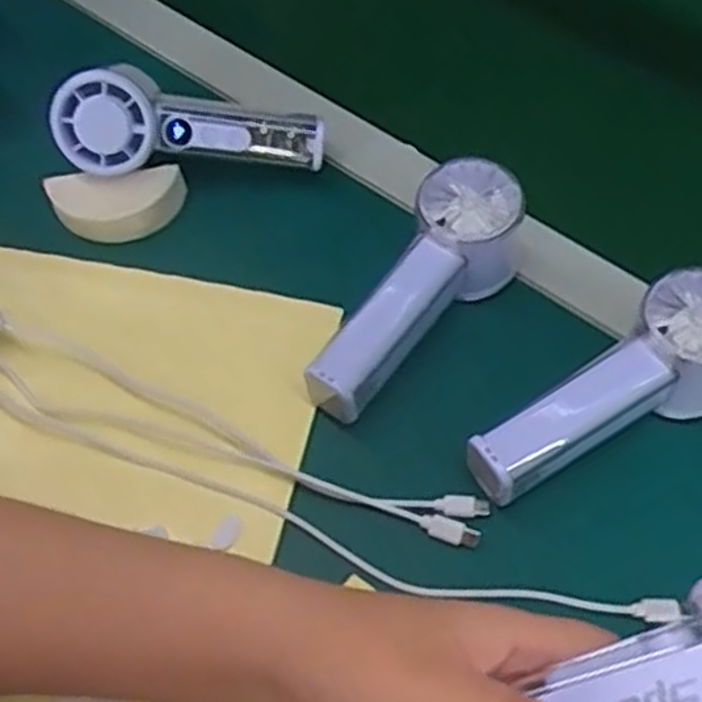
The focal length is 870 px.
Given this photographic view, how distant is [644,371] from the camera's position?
40.9cm

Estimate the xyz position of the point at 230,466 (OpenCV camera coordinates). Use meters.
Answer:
(-0.061, 0.058, 0.435)

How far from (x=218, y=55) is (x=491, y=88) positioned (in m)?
0.710

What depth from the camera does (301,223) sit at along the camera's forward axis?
0.545m

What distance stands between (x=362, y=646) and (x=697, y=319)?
235mm

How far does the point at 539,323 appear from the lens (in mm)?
509

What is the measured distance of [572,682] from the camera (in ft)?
0.893

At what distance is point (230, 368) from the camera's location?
481 millimetres

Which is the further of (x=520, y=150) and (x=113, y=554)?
(x=520, y=150)

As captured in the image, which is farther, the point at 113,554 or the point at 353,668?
the point at 113,554

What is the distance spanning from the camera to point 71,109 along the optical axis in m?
0.492

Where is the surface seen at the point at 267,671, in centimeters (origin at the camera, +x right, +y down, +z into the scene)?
(-2.9, 11.0, 29.5)

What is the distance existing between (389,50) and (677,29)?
1.271ft

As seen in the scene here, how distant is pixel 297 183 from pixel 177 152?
7.3cm

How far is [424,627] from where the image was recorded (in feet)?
0.937

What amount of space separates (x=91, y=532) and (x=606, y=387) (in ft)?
0.787

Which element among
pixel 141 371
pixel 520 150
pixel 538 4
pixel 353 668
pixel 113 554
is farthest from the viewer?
pixel 520 150

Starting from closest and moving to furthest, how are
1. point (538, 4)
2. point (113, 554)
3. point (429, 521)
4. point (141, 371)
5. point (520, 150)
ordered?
point (113, 554), point (429, 521), point (141, 371), point (538, 4), point (520, 150)

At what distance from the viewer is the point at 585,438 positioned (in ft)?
1.337

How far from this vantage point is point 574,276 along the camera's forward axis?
0.513 m

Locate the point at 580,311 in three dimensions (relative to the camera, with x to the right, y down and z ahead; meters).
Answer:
(0.136, -0.023, 0.511)

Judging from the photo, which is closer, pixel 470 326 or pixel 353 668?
pixel 353 668

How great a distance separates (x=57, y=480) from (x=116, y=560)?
0.122 meters
